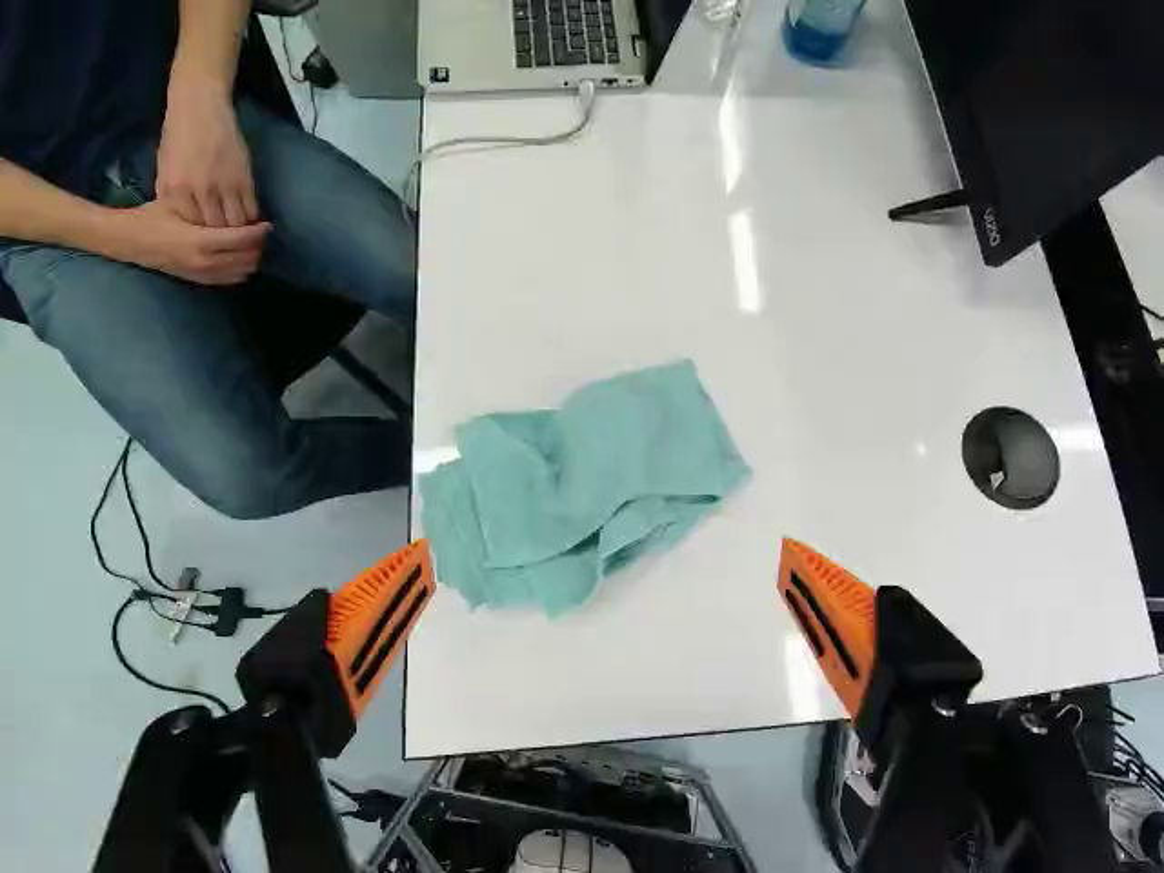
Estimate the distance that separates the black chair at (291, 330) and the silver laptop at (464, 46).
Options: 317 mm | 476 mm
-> 476 mm
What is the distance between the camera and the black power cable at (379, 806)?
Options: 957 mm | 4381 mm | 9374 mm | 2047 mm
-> 957 mm
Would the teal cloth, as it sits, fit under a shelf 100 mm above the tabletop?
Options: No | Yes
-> Yes
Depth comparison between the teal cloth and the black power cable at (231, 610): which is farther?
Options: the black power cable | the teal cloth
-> the black power cable
